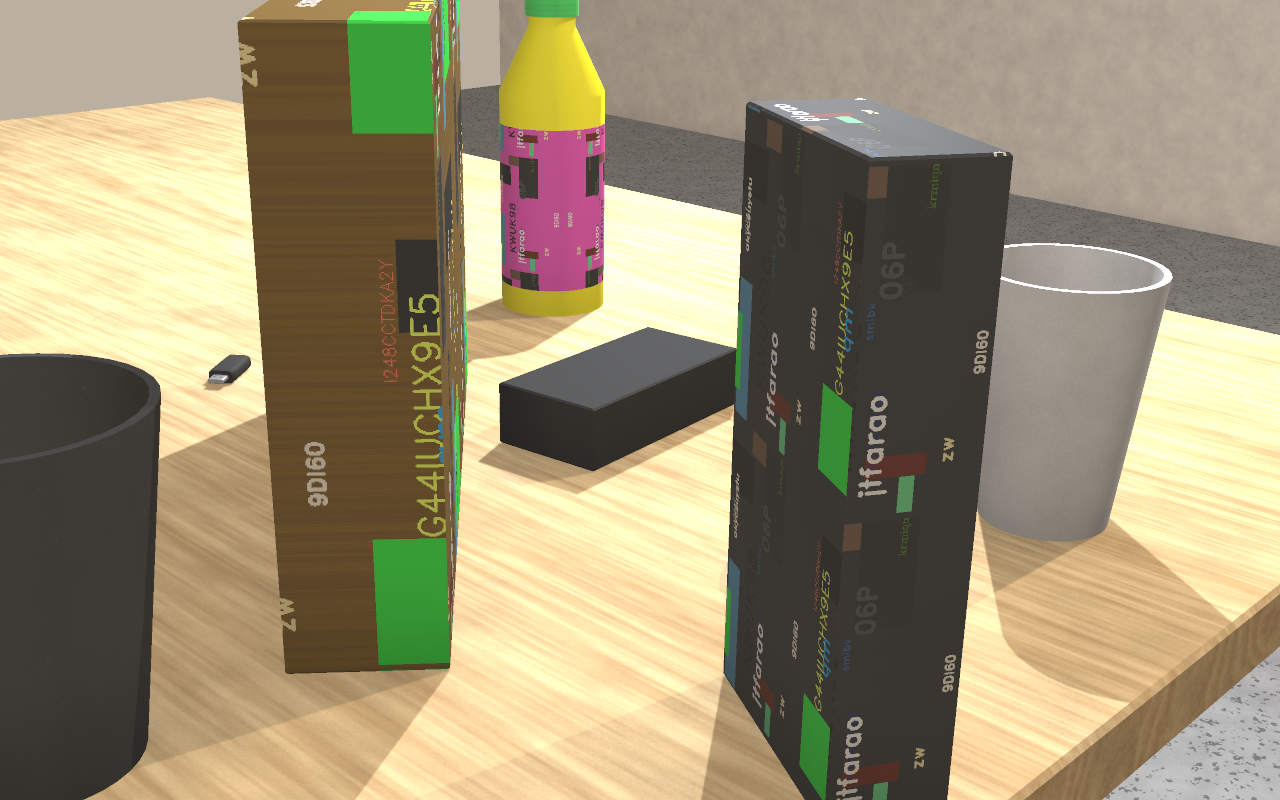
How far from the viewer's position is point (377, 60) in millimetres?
420

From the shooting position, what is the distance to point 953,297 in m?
0.366

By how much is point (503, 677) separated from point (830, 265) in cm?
18.9

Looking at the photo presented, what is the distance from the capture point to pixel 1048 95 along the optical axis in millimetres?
4300

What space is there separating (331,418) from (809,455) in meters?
0.150

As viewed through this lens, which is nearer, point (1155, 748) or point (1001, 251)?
point (1001, 251)

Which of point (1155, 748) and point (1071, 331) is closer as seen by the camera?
point (1155, 748)

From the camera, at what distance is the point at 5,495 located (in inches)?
14.56

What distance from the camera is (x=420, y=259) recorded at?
17.37 inches

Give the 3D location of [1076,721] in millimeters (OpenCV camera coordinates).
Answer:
(136, 100, 466)

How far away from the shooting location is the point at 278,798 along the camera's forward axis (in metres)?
0.422

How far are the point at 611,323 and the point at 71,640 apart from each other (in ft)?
1.589

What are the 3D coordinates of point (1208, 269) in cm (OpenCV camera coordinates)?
(139.3, -32.0, 367.8)

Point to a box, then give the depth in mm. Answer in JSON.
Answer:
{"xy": [616, 397], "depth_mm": 651}

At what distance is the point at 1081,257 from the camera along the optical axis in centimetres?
60.8

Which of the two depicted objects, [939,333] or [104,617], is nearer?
[939,333]

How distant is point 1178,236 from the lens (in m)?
3.995

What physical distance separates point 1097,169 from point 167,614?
4.058 metres
